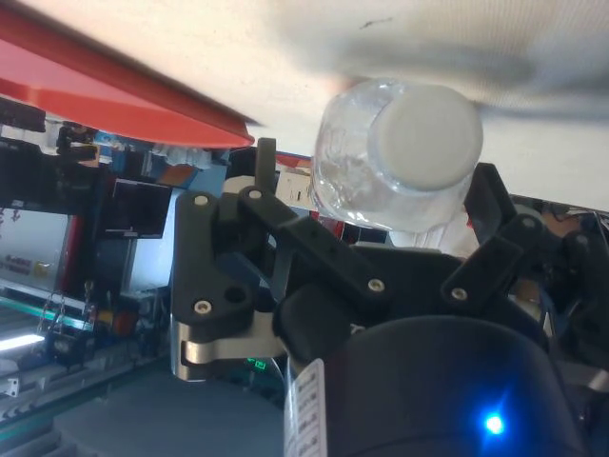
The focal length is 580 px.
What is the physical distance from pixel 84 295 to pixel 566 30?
4865mm

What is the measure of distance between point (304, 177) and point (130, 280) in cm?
367.3

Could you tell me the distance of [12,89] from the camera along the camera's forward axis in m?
0.550

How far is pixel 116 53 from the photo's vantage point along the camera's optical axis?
0.304m

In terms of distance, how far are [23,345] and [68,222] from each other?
3.929 ft

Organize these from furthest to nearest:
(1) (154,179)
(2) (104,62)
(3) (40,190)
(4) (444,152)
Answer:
(1) (154,179) → (3) (40,190) → (2) (104,62) → (4) (444,152)

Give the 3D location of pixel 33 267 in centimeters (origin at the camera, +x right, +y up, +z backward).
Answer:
(-228.6, -23.6, -489.6)

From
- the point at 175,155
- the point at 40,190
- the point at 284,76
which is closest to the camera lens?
the point at 284,76

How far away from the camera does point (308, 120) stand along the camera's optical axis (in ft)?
1.328

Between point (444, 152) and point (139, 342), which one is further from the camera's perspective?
point (139, 342)

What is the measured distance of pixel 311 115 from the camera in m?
0.381

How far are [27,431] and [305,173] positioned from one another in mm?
2675

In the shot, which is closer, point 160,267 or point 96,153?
point 96,153

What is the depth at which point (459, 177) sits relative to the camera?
0.572 feet

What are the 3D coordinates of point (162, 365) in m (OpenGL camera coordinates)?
(-1.147, -1.005, -4.628)

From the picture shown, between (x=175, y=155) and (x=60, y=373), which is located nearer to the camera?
(x=175, y=155)

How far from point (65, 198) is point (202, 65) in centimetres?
258.6

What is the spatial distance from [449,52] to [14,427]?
3552 millimetres

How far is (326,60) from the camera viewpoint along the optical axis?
22.4 cm

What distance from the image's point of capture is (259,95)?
1.120 ft

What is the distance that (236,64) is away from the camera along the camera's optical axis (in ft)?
0.877

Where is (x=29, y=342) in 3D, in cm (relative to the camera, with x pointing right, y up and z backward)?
(-186.4, -69.5, -392.6)

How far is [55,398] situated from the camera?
3472 mm
